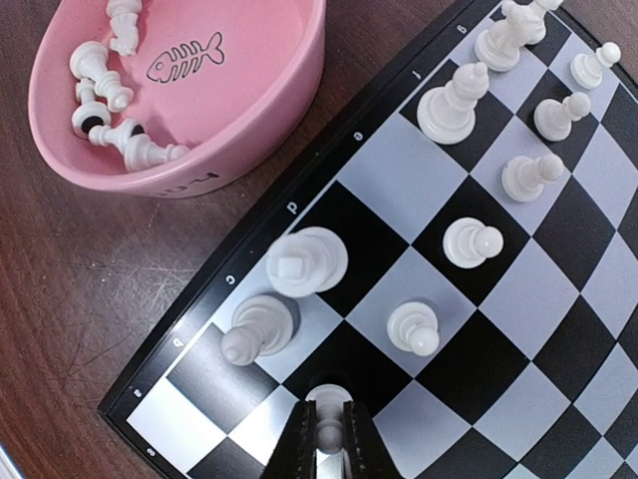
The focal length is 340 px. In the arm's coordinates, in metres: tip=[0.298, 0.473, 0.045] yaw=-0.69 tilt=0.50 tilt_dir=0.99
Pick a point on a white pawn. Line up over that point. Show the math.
White pawn: pixel (329, 401)
Spot straight below the gripper: (329, 418)
Offset right in the image ≈ 0.000 m
Offset up in the image ≈ 0.005 m
Image right, in the arm's axes = (cos(yaw), sin(yaw)) = (cos(-0.69), sin(-0.69)) = (0.771, -0.637)
Image up, in the arm's axes = (-sin(yaw), cos(yaw)) = (0.637, 0.771)
Move = offset right · image right + offset up · image up = 0.000 · (0.771, -0.637) + 0.005 · (0.637, 0.771) = (0.003, 0.004) m
Goal = tip + move = (0.298, 0.473) + (0.003, 0.004) = (0.301, 0.477) m
Length of the move = √(0.003² + 0.004²) = 0.005 m
Already lined up (within 0.02 m)? 0.005 < 0.02, so yes
